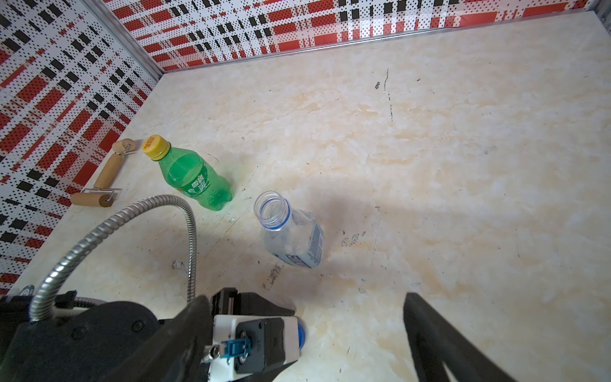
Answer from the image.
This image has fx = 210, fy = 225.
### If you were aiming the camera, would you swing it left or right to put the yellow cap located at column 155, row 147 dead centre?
Left.

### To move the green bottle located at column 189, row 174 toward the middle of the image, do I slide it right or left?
Right.

